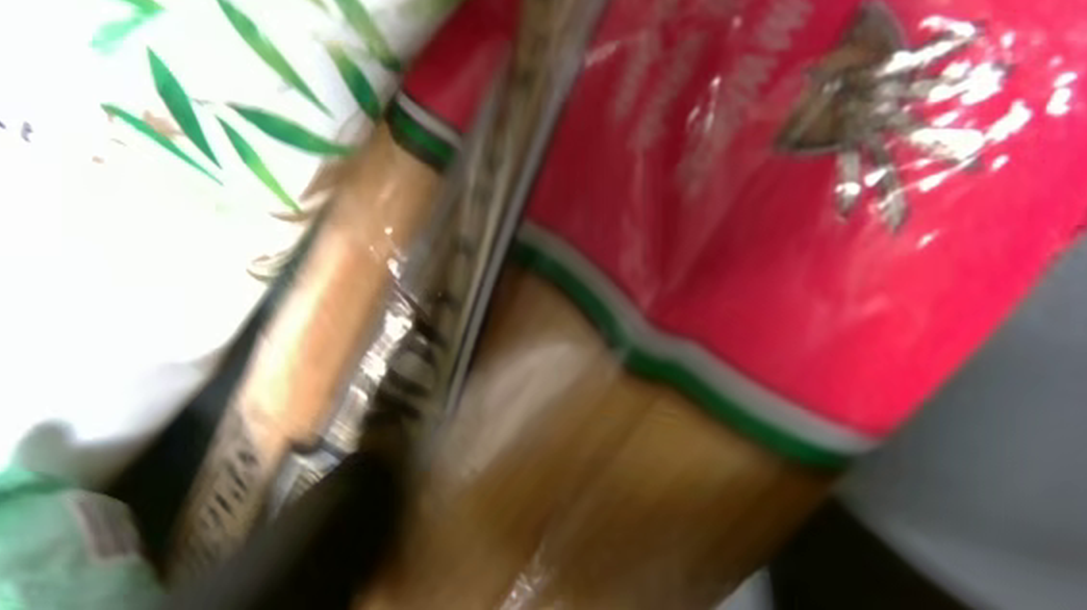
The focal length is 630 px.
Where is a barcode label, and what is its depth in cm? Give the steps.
Pixel: (102, 514)
Edge pixels: (94, 496), (117, 559)
Size in the image = sqrt((117 - 94)**2 + (559 - 496)**2) = 67 px
Physical size ~ 1.2 cm
Depth = focal length * physical size / size in the image = 630 * 1.2 / 67 = 11.3 cm
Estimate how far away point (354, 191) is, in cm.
8.6
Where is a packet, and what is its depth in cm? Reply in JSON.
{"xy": [855, 122], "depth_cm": 5.9}
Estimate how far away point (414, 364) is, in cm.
8.2
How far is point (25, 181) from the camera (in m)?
0.083
